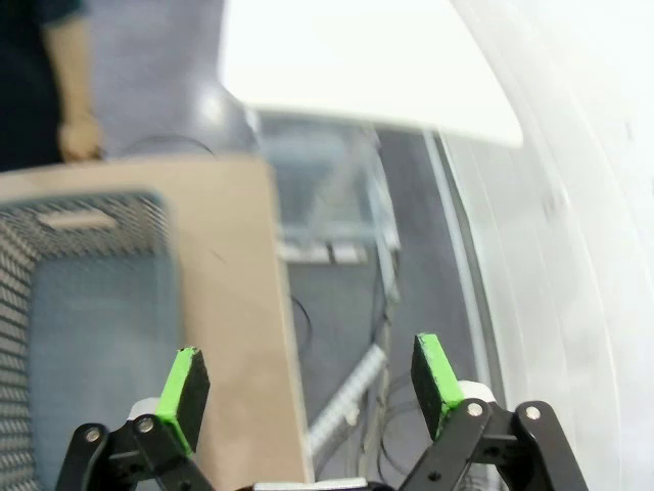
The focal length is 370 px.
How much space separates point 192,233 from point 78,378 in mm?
222

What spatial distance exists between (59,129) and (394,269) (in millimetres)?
1255

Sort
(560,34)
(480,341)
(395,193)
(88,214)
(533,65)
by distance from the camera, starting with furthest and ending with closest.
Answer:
(395,193)
(480,341)
(533,65)
(560,34)
(88,214)

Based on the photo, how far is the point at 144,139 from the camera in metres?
1.433

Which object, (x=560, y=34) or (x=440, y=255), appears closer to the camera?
(x=560, y=34)

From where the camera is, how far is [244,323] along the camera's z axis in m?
0.407

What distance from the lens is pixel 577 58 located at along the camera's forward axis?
88.9cm

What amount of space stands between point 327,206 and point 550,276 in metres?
0.817

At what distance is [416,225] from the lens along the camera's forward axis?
1.590m

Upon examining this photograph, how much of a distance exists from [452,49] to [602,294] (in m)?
0.841

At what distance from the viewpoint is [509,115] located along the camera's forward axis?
2.298 ft

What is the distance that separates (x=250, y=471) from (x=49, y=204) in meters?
0.342

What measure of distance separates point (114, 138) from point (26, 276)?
1346mm

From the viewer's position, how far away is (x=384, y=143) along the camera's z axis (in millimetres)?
1719

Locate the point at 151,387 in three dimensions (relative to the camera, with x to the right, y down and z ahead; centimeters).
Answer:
(-18.9, 14.1, 35.1)

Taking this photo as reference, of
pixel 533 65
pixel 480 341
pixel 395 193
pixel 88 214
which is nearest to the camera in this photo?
pixel 88 214

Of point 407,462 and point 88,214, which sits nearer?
point 88,214

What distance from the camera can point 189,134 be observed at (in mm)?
1489

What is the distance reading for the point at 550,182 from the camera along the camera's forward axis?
1124mm

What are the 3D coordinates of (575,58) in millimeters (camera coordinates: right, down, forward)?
(819, -649, 897)

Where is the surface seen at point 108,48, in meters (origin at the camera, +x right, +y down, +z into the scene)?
(-1.239, -1.174, 1.603)

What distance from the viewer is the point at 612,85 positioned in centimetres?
80.0

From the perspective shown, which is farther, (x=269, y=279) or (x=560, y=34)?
(x=560, y=34)
